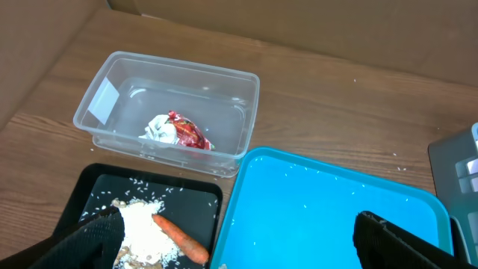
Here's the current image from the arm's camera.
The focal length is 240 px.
The red crinkled snack wrapper seen at (191, 138) has a depth from the camera of 505 millimetres.
In the left-right direction, the red crinkled snack wrapper seen at (191, 138) is displaced from the claw by 99 millimetres left.
